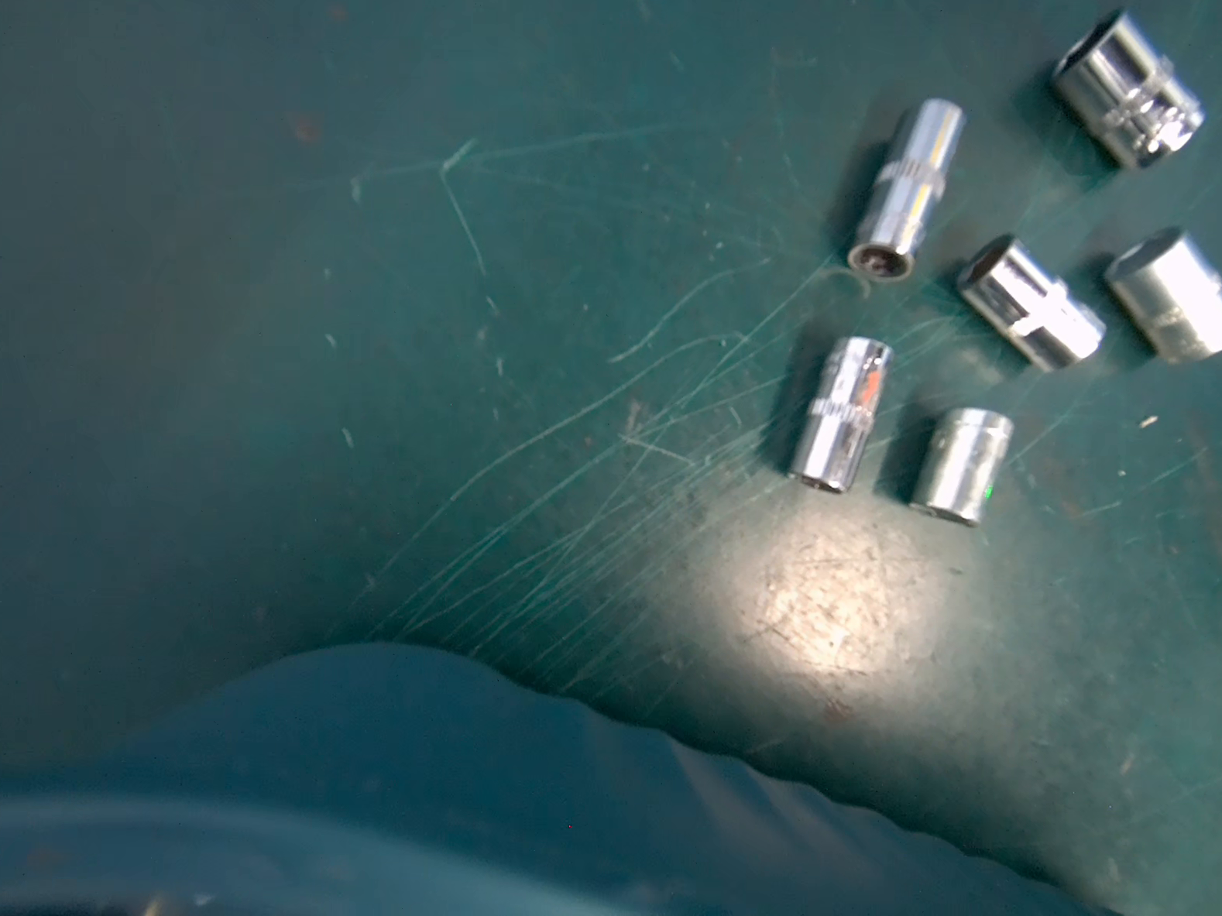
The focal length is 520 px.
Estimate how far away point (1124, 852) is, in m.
0.122
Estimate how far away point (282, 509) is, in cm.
8.6
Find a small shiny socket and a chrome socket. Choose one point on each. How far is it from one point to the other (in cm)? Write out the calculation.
Small shiny socket: at (840, 414), depth ≈ 9.6 cm
Chrome socket: at (1052, 327), depth ≈ 9.7 cm
Gap in the image plane ≈ 4.3 cm
Depth gap = 9.7 - 9.6 = 0.1 cm
Total distance = √(gap in the image plane² + depth gap²) = √(4.3² + 0.1²) = 4.3 cm
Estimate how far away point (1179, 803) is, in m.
0.124
